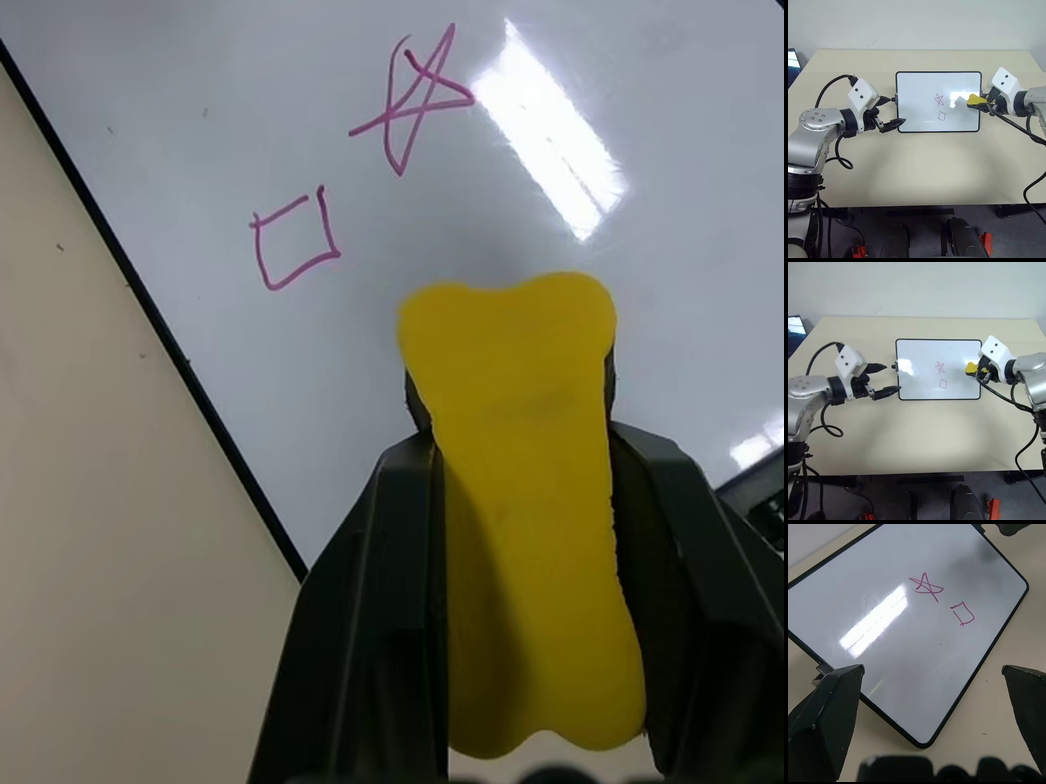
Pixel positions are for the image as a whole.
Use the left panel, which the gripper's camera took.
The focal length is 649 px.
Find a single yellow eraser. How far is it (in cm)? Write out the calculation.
Location: (524, 507)
Endpoints: (504, 289), (539, 731)
Size in pixels = √((539 − 504)² + (731 − 289)²) = 443 px
Real size ≈ 5.7 cm
Depth = focal length × real size / size in pixels = 649 × 5.7 / 443 = 8.4 cm
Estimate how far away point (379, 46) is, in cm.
18.4
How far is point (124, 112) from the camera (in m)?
0.204
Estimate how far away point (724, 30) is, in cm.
16.1
